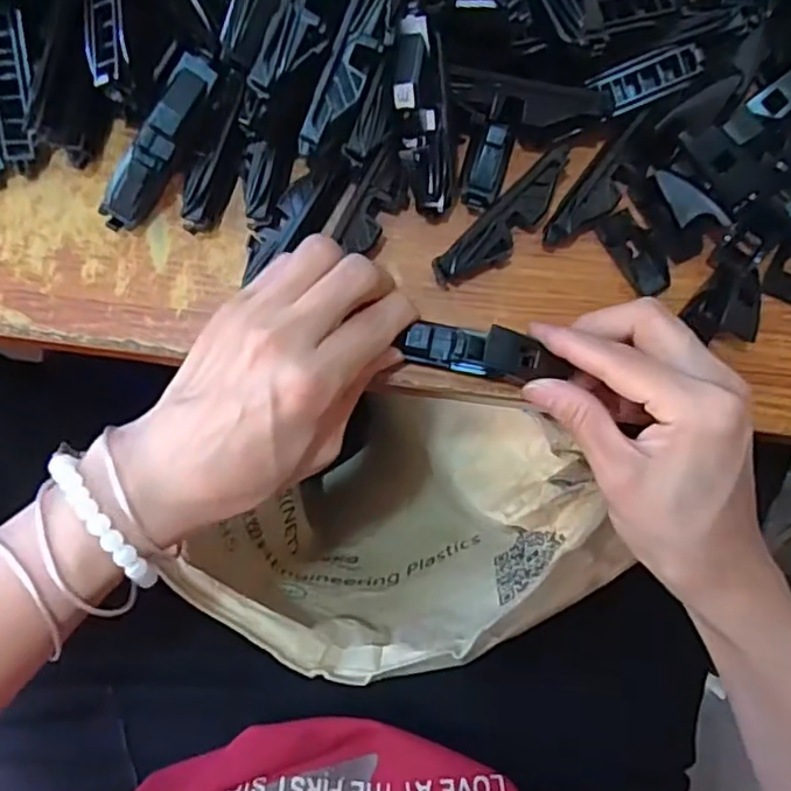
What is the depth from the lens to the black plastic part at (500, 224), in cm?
30.0
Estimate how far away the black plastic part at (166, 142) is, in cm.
28.2
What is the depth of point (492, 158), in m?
0.294
